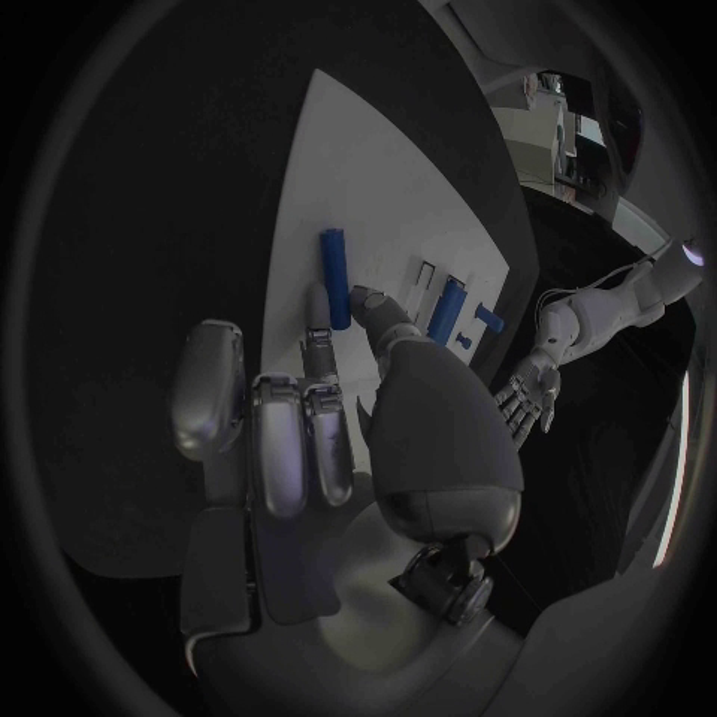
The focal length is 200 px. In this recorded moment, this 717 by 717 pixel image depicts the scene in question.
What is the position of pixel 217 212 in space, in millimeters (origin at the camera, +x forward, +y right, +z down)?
(82, -73, -62)

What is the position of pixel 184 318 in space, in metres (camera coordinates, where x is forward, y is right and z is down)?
(0.094, -0.101, -0.019)

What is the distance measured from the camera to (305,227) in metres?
0.109

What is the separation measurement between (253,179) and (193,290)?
60 millimetres

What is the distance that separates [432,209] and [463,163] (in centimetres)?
6.6

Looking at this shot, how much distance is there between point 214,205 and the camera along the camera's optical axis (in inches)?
3.11

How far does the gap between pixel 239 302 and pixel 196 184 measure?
0.061 meters

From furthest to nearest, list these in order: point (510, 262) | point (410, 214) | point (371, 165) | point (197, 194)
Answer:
point (510, 262) → point (410, 214) → point (371, 165) → point (197, 194)

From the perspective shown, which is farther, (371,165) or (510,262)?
(510,262)

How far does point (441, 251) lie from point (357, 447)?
0.673 feet

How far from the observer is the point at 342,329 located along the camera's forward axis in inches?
5.73

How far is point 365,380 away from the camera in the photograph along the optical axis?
197 millimetres

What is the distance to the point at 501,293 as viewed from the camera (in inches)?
12.98

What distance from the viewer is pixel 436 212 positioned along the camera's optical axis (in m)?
0.157

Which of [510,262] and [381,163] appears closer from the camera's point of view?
[381,163]

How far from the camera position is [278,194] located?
0.309ft

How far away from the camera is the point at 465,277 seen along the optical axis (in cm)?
22.5

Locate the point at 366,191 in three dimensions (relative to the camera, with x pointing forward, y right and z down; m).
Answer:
(0.118, 0.009, -0.090)

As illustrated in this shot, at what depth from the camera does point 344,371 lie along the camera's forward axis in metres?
0.180

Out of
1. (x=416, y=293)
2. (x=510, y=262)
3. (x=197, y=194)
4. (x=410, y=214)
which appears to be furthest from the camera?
(x=510, y=262)

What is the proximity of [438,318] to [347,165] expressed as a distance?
138 millimetres

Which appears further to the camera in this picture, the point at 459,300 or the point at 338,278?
the point at 459,300

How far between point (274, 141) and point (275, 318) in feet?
0.285
